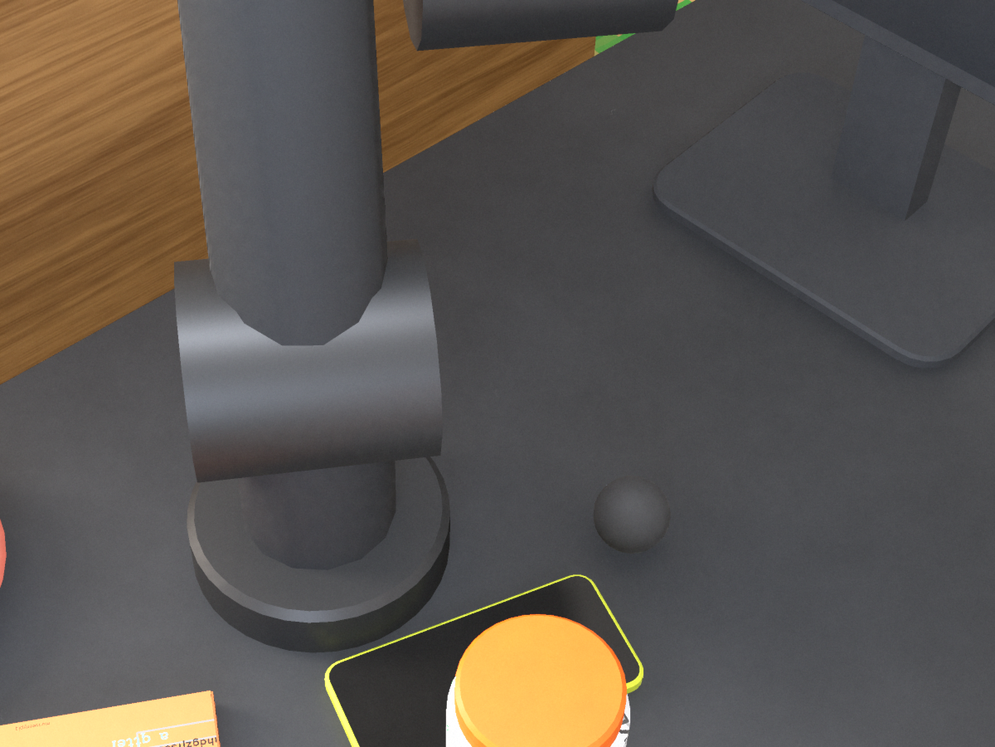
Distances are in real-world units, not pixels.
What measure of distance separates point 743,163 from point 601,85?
0.120 m

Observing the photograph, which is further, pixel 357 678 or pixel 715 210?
pixel 715 210

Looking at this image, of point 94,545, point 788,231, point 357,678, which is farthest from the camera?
point 788,231

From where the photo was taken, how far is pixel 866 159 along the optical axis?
3.480 feet

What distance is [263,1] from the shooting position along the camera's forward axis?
66.2 cm

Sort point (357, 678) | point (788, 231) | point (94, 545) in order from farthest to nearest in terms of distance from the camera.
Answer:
point (788, 231) > point (94, 545) > point (357, 678)

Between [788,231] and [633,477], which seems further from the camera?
[788,231]

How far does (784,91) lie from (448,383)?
328 millimetres

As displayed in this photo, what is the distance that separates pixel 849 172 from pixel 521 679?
492mm

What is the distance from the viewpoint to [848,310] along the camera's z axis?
1.017m

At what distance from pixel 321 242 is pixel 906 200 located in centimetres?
46.4

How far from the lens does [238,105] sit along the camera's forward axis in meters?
0.689

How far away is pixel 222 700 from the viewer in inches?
33.37

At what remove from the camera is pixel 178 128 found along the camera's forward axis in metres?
1.323

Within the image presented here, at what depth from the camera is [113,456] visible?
0.943m

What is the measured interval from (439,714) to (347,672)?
0.165 ft

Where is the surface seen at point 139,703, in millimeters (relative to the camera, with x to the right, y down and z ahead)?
(-170, 156, 831)

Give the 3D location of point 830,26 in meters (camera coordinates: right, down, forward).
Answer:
(0.229, -0.238, 1.206)

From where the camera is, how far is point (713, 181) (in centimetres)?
108.5

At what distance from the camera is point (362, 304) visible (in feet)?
2.467

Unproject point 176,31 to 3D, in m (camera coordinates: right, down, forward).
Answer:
(-0.231, -0.246, 1.262)

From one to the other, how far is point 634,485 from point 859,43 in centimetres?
45.1
